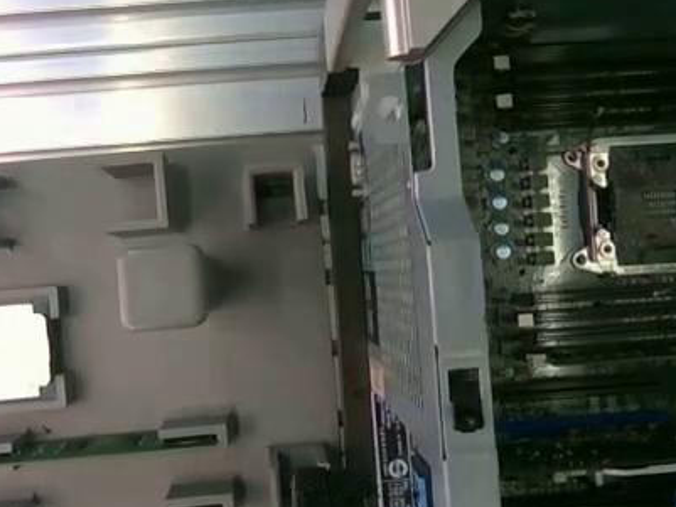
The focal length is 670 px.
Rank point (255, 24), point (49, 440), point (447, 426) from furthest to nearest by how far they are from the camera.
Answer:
point (255, 24) > point (49, 440) > point (447, 426)

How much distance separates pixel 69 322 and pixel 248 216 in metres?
0.119

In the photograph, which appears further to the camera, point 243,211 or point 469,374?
point 243,211

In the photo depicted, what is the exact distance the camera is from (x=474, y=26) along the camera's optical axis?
230 mm

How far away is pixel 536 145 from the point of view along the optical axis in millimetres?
372

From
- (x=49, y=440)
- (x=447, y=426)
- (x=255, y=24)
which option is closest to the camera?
(x=447, y=426)

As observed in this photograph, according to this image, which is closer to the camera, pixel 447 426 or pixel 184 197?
pixel 447 426

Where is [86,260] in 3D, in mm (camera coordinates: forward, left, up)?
(357, 138, -4)

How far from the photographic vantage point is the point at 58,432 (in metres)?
0.354

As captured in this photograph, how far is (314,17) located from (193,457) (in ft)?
0.839

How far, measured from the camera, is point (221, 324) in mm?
365

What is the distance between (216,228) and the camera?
14.38 inches

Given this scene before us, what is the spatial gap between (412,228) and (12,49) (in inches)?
10.62

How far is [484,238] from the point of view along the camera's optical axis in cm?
36.8

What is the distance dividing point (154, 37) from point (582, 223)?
260 millimetres

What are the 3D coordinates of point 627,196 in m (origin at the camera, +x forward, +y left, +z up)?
(0.374, -0.157, 0.031)

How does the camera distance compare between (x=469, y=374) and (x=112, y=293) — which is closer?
(x=469, y=374)

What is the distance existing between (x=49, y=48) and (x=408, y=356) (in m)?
0.269

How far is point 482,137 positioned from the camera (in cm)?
36.9

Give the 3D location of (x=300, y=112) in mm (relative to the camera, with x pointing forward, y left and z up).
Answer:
(377, 21, 80)

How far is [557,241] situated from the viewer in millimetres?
372

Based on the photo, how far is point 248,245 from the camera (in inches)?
14.45

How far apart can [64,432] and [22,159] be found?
154 millimetres
